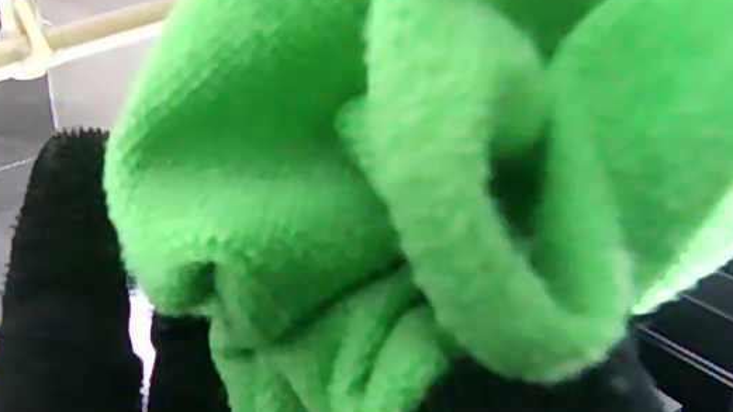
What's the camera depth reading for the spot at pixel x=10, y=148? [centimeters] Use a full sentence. Looking through the camera, the spot at pixel x=10, y=148 is about 55.7 centimeters away.
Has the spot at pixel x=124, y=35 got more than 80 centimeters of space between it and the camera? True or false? false
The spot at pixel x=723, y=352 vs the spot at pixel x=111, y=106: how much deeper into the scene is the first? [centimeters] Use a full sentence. From the viewpoint, the spot at pixel x=723, y=352 is farther than the spot at pixel x=111, y=106 by approximately 254.6 centimeters.
